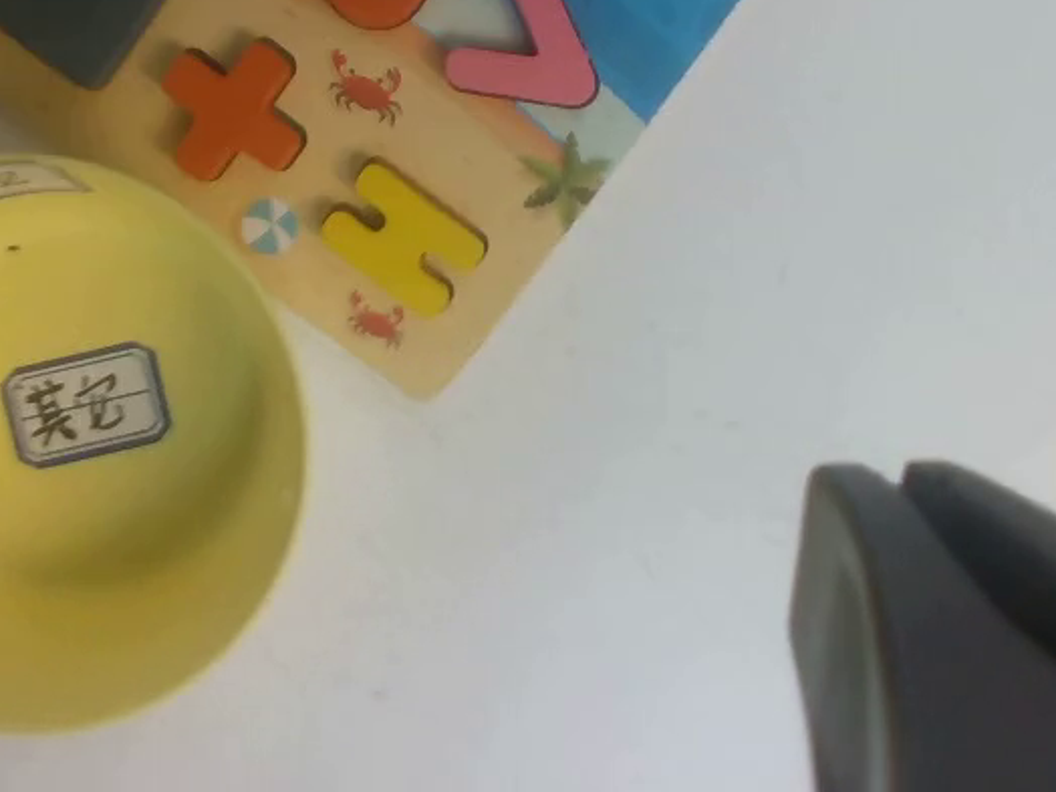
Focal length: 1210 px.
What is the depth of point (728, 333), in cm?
29.8
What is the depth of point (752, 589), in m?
0.30
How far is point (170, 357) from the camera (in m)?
0.30
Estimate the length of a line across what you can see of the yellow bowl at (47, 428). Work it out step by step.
Real size ≈ 12.3 cm
Edge pixels: (47, 158), (47, 728)
Size in pixels = 728 - 158 = 570 px
